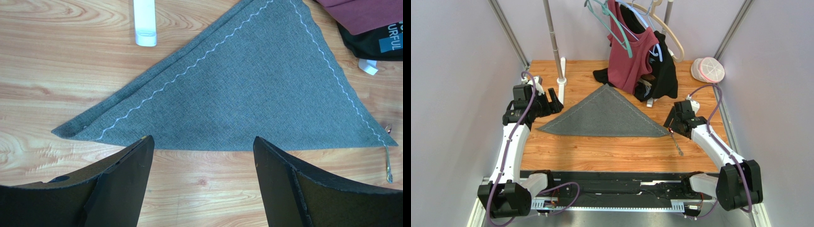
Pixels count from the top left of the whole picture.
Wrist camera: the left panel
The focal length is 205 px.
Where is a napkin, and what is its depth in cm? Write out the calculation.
Position in the image: (246, 94)
Opposite edges: (224, 13), (224, 151)
Apparent size = 151 - 13 = 138 px
Real size ≈ 23.9 cm
Depth = focal length * real size / apparent size = 205 * 23.9 / 138 = 35.5 cm
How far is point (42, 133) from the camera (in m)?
0.277
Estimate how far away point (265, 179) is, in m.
0.119
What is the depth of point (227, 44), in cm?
35.6
